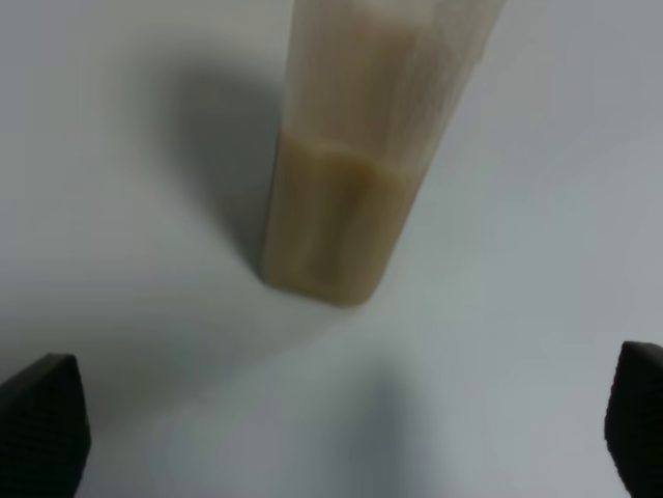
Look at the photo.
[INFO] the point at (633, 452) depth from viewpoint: 11 centimetres
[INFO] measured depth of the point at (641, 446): 11 centimetres
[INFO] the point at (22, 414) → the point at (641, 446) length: 10 centimetres
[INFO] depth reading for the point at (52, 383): 11 centimetres
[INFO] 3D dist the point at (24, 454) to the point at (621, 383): 10 centimetres
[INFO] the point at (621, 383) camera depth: 12 centimetres
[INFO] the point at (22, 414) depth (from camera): 10 centimetres
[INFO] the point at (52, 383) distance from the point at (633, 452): 10 centimetres
